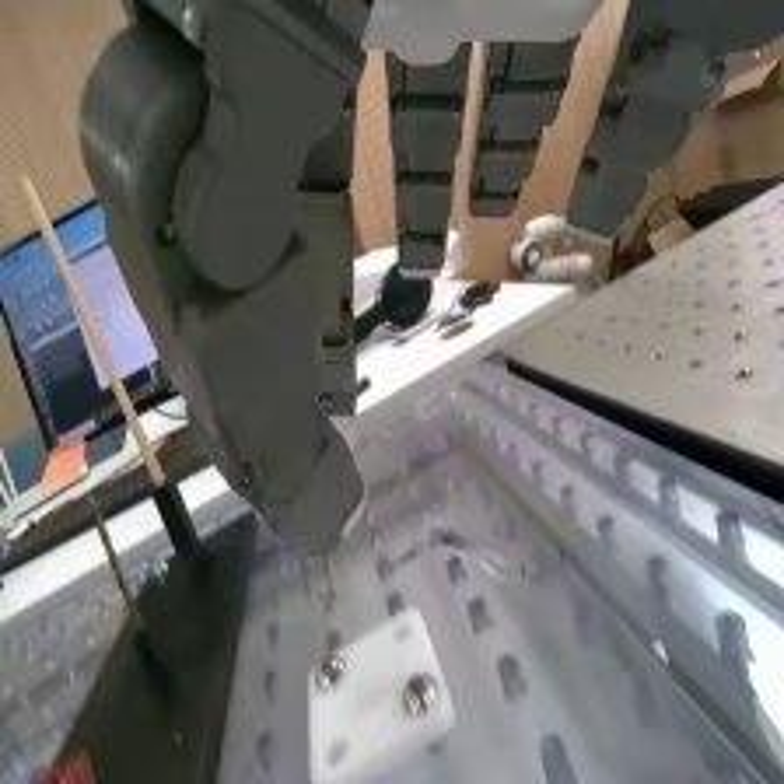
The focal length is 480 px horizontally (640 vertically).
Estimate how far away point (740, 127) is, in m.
2.436
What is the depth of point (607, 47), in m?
2.621
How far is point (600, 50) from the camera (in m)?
2.620
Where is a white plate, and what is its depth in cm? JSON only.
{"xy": [383, 705], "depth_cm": 13.3}
